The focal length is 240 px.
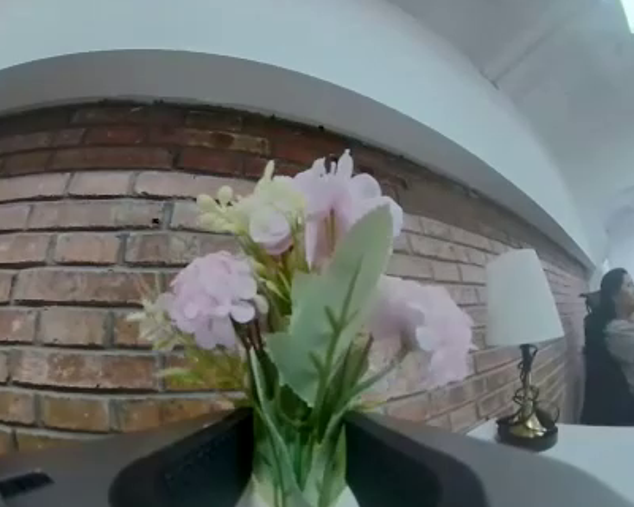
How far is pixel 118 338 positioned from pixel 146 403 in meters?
0.09

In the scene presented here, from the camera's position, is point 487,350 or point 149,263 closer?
point 149,263

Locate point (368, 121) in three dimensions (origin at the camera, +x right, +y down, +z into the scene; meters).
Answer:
(0.108, -0.279, 0.485)

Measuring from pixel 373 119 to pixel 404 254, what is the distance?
29.0cm

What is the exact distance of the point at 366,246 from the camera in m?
0.08

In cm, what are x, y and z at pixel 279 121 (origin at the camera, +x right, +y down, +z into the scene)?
(-7.6, -28.8, 49.8)

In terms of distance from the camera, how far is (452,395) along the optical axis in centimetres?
43.1

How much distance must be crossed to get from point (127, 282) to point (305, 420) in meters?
0.32

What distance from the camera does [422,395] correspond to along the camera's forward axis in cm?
39.9

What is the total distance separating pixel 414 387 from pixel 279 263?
0.45m

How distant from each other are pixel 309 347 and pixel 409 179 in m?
0.63

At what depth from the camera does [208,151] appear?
1.325 ft

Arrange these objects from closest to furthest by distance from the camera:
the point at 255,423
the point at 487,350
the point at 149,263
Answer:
the point at 255,423
the point at 149,263
the point at 487,350

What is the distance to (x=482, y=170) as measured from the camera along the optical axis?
622mm

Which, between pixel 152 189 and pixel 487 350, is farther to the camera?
pixel 487 350

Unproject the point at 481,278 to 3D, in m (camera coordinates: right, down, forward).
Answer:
(0.469, 0.055, 0.617)

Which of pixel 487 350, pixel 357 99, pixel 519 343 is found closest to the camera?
pixel 519 343

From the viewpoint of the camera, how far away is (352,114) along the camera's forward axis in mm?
469

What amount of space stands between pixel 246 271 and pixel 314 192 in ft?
0.13

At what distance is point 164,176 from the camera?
0.35m

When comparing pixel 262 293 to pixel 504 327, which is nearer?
pixel 262 293

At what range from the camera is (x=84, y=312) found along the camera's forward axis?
23.3 cm

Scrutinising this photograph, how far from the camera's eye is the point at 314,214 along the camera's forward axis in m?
0.09
